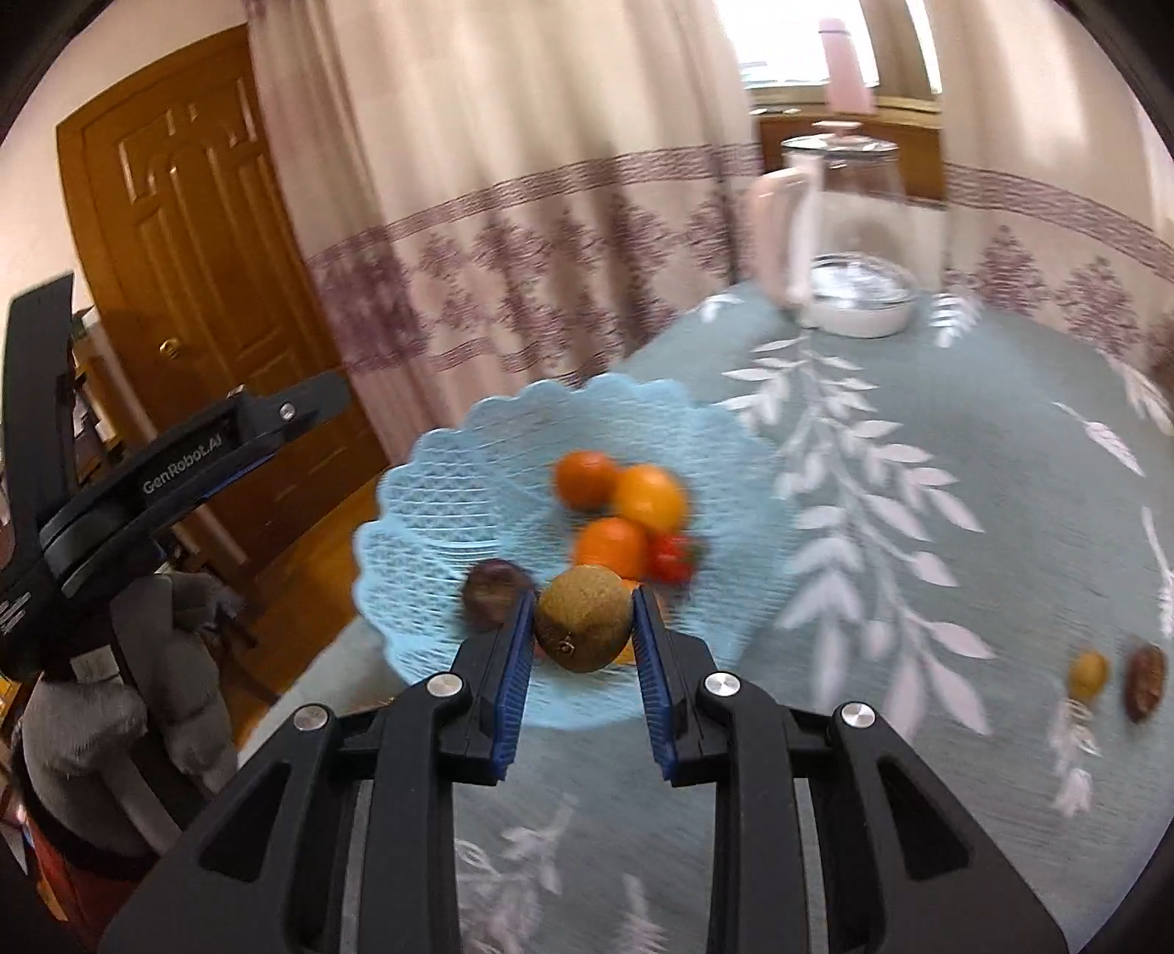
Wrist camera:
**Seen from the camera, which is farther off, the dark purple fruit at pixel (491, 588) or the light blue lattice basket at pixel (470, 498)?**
light blue lattice basket

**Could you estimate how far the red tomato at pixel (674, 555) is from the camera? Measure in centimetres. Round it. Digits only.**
21

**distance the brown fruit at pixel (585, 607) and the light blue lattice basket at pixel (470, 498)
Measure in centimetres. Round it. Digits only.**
18

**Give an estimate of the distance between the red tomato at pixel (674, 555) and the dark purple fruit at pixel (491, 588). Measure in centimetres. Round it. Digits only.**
9

